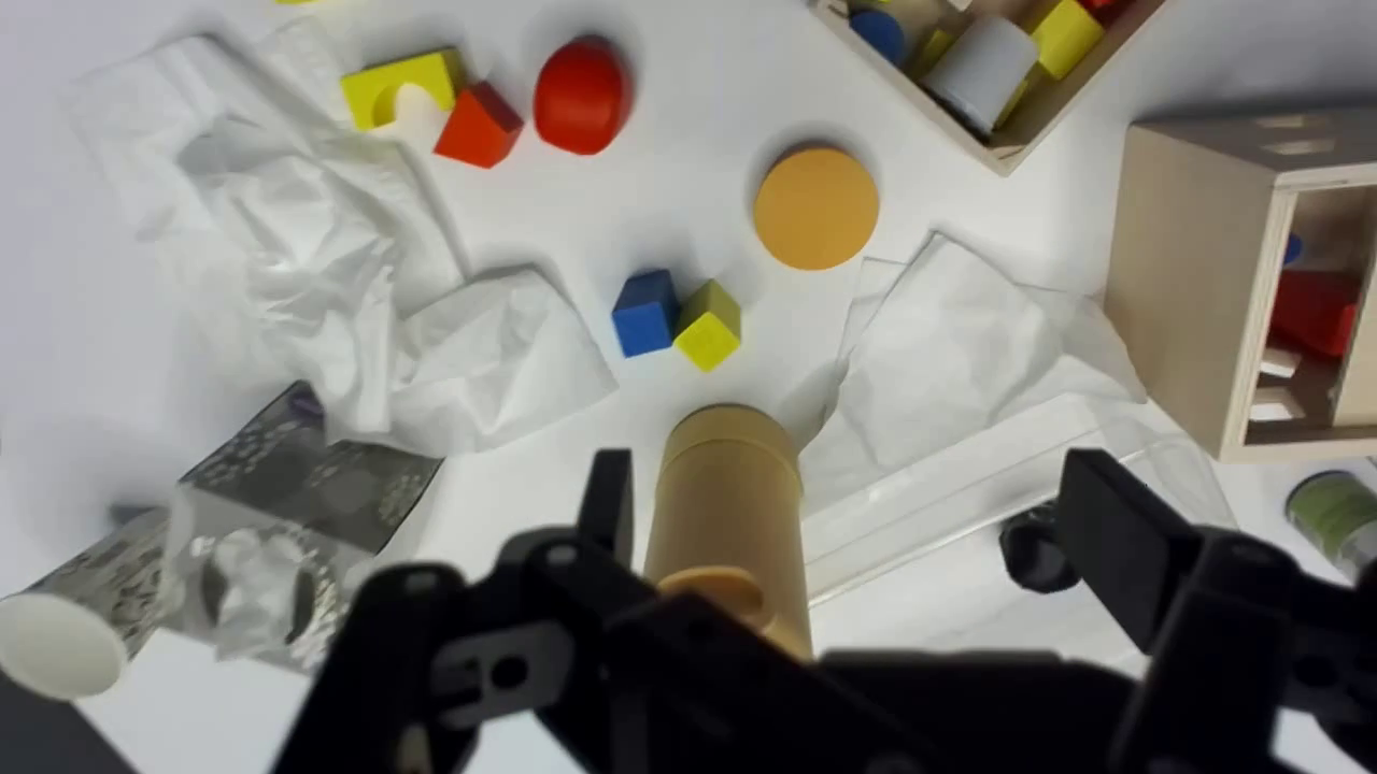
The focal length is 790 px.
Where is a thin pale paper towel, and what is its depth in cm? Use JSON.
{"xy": [280, 211], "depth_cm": 46.0}
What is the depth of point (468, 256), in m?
0.499
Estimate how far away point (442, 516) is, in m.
0.586
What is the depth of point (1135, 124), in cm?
44.3
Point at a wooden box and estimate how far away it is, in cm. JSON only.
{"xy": [1235, 184], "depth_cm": 36.2}
